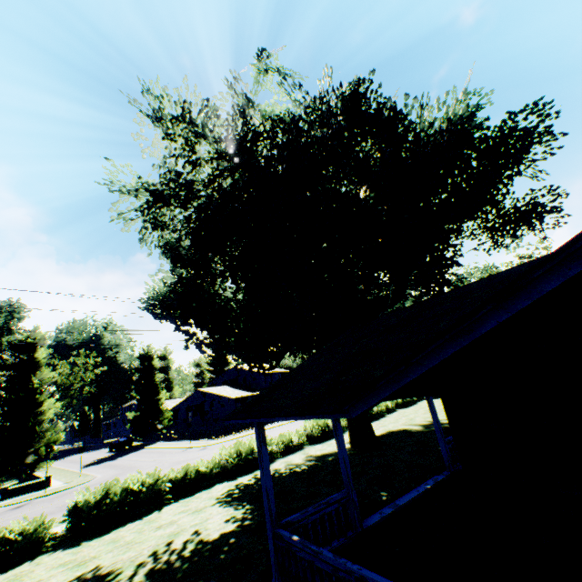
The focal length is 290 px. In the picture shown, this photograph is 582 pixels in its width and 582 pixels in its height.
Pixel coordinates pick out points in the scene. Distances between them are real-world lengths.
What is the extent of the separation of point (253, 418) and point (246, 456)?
13245mm

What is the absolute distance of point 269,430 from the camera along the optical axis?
33.7 meters

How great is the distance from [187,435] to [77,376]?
22.8 metres

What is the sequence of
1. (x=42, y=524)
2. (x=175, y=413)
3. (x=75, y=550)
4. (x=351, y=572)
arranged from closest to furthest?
(x=351, y=572) < (x=75, y=550) < (x=42, y=524) < (x=175, y=413)

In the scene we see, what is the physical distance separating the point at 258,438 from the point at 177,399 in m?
71.2

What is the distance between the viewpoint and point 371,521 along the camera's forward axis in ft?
26.5

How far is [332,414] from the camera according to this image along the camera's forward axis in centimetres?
434

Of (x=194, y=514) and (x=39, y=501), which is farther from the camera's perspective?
(x=39, y=501)

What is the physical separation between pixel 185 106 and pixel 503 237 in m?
20.3

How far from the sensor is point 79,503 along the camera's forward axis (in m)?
12.3

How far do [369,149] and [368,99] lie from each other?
10.2 ft

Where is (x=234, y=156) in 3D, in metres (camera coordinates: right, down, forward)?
(-3.14, -7.40, 16.06)

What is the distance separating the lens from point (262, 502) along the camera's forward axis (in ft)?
38.0

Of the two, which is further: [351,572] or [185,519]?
[185,519]

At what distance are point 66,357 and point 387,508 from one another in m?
83.1

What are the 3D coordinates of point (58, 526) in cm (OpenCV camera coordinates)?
(-1040, 1053, 1303)

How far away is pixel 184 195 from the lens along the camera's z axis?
1532 cm

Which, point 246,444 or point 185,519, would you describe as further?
point 246,444

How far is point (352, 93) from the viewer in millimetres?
16422

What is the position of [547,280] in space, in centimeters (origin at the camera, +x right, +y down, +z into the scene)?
(211, -9, 239)

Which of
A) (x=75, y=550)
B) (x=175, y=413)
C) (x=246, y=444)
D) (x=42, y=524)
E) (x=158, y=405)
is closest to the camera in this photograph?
(x=75, y=550)

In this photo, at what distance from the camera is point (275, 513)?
6.59 m

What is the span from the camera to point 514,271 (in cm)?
684
